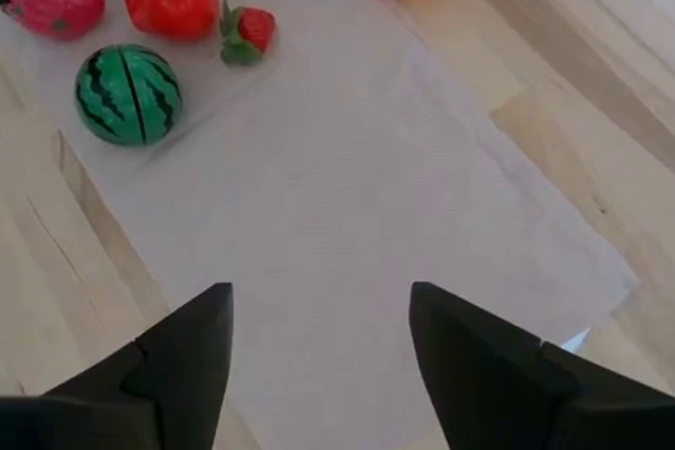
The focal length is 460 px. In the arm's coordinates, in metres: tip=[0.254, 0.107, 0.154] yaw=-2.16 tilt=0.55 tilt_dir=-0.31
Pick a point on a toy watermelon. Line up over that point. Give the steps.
Toy watermelon: at (128, 91)
Spot straight below the gripper: (350, 299)
Gap right in the picture ≈ -0.120 m
Gap up in the picture ≈ 0.116 m
Picture right, in the arm's axes = (cos(yaw), sin(yaw)) = (cos(-2.16), sin(-2.16)) = (-0.556, -0.831)
Picture up, in the arm's axes = (-sin(yaw), cos(yaw)) = (0.831, -0.556)
Move = gap right × picture right + gap up × picture up = -0.120 × (-0.556, -0.831) + 0.116 × (0.831, -0.556) = (0.163, 0.035) m
Target = tip + move = (0.254, 0.107) + (0.163, 0.035) = (0.417, 0.142) m
Distance to move = √(0.163² + 0.035²) = 0.167 m
Lined up to begin with (within 0.02 m)? 0.167 ≥ 0.02, so no
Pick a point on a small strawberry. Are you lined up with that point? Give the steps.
Small strawberry: at (249, 22)
Spot straight below the gripper: (350, 299)
Gap right in the picture ≈ -0.058 m
Gap up in the picture ≈ 0.171 m
Picture right, in the arm's axes = (cos(yaw), sin(yaw)) = (cos(-2.16), sin(-2.16)) = (-0.556, -0.831)
Picture up, in the arm's axes = (-sin(yaw), cos(yaw)) = (0.831, -0.556)
Move = gap right × picture right + gap up × picture up = -0.058 × (-0.556, -0.831) + 0.171 × (0.831, -0.556) = (0.174, -0.047) m
Target = tip + move = (0.254, 0.107) + (0.174, -0.047) = (0.428, 0.060) m
Distance to move = √(0.174² + (-0.047)²) = 0.180 m
Lined up (within 0.02 m)? 0.180 ≥ 0.02, so no
